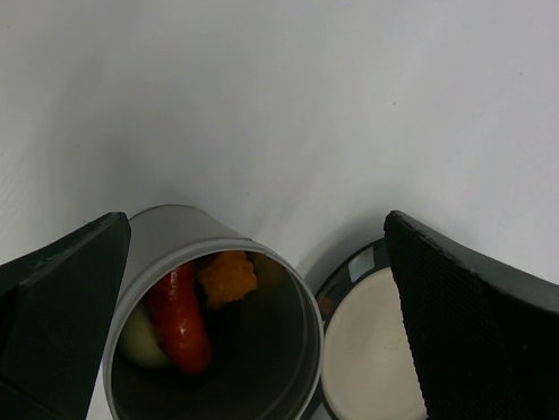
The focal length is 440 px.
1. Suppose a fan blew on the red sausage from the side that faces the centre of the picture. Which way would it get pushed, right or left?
Left
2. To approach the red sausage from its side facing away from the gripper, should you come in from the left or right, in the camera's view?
Left
